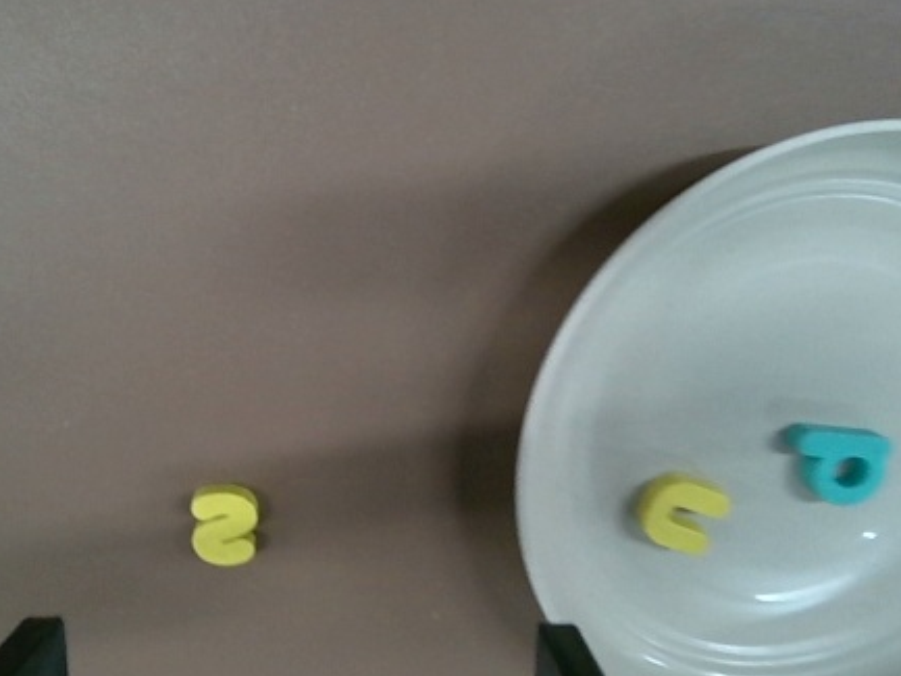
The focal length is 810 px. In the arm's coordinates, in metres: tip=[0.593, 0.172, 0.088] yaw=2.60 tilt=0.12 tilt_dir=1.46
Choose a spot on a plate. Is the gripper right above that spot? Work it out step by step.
Plate: at (829, 281)
Going straight down, the gripper lands at: (308, 474)
Gap right in the picture ~ 0.159 m
Gap up in the picture ~ 0.060 m
Picture right, in the arm's axes = (cos(yaw), sin(yaw)) = (cos(2.60), sin(2.60)) = (-0.857, 0.516)
Picture up, in the arm's axes = (-sin(yaw), cos(yaw)) = (-0.516, -0.857)
Move = gap right * picture right + gap up * picture up = 0.159 * (-0.857, 0.516) + 0.060 * (-0.516, -0.857) = (-0.167, 0.031) m
Goal = tip + move = (0.593, 0.172) + (-0.167, 0.031) = (0.426, 0.203) m
Distance to move = sqrt((-0.167)**2 + 0.031**2) = 0.170 m
Lined up (within 0.02 m)? 0.170 >= 0.02, so no
